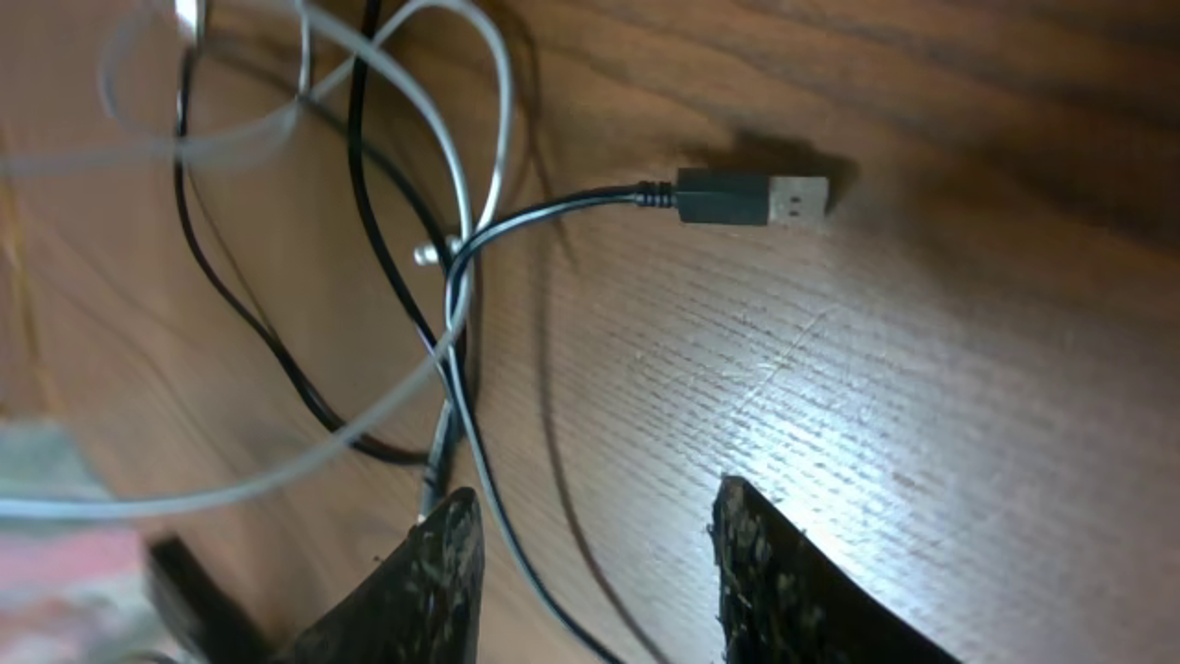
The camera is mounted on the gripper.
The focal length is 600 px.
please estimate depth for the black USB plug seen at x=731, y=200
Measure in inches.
5.6 in from the camera.
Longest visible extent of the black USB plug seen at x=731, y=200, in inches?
About 1.4 in.
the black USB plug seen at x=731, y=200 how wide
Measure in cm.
1.2 cm or so.
